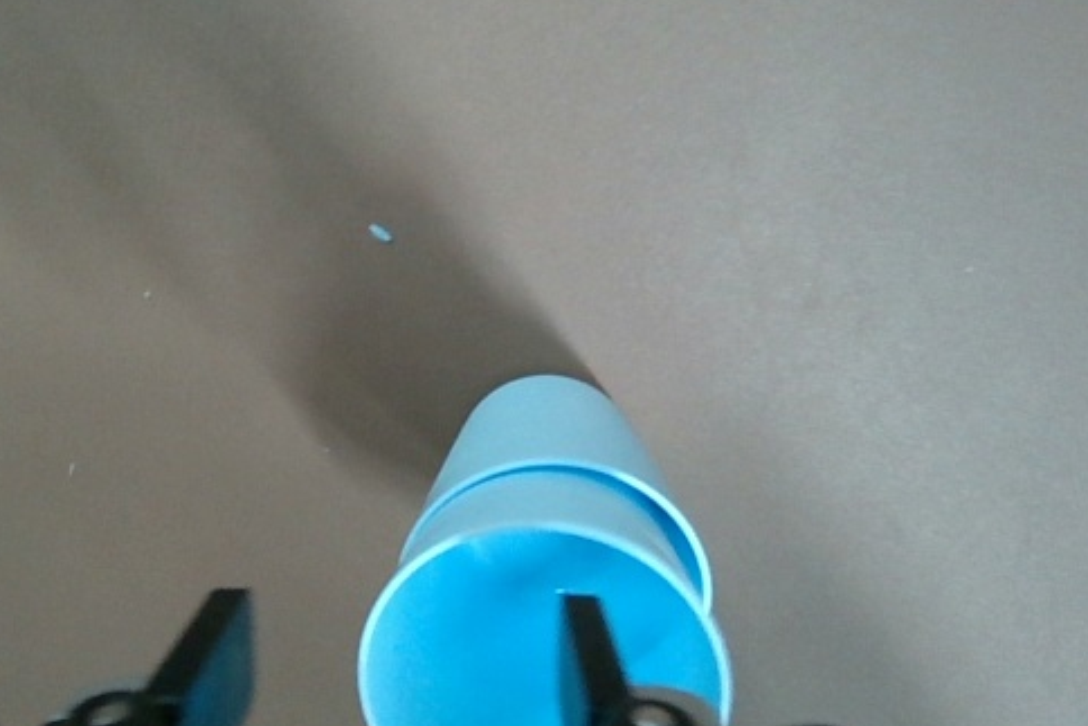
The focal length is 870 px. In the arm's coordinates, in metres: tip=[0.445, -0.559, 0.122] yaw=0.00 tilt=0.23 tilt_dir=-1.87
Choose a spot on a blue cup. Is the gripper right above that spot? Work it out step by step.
Blue cup: pixel (549, 506)
Going straight down, the gripper lands at: (418, 593)
Error right in the image ~ 0.028 m
Error up in the image ~ 0.027 m
Image right, in the arm's axes = (cos(yaw), sin(yaw)) = (cos(0.00), sin(0.00)) = (1.000, 0.000)
Image up, in the arm's axes = (-sin(yaw), cos(yaw)) = (0.000, 1.000)
Move = error right * image right + error up * image up = 0.028 * (1.000, 0.000) + 0.027 * (0.000, 1.000) = (0.028, 0.027) m
Target = tip + move = (0.445, -0.559) + (0.028, 0.027) = (0.473, -0.532) m
Distance to move = sqrt(0.028**2 + 0.027**2) = 0.039 m
Lined up (within 0.02 m)? 0.039 >= 0.02, so no
